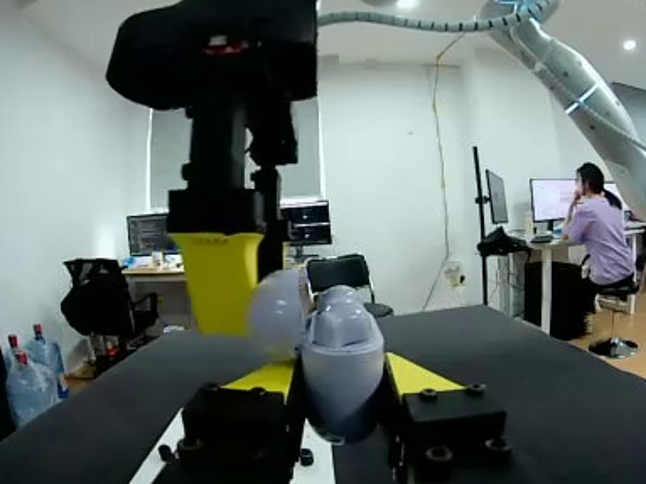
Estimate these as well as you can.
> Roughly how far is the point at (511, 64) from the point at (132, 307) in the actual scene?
approx. 367.9 centimetres
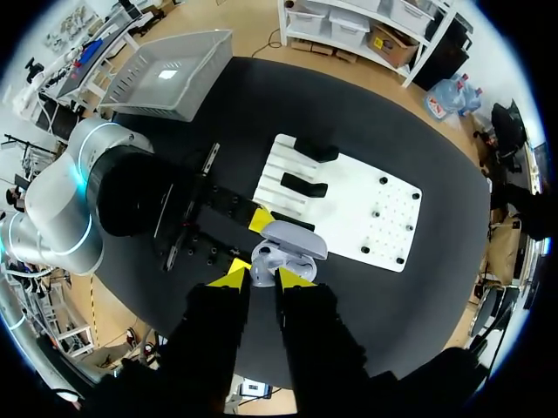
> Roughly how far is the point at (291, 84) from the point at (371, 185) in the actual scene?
approx. 25.2 centimetres
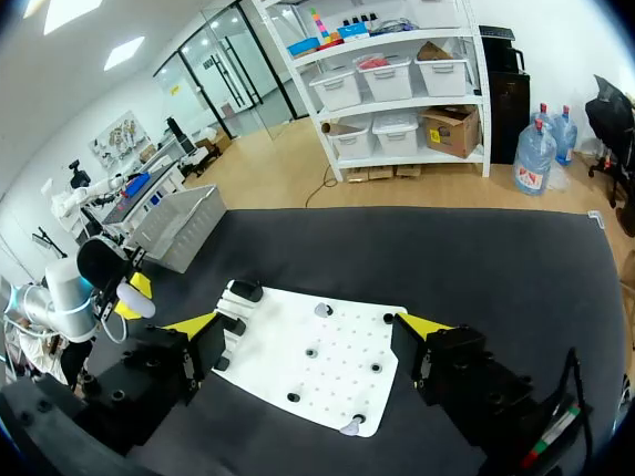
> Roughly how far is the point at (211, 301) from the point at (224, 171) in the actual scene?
approx. 312.7 centimetres
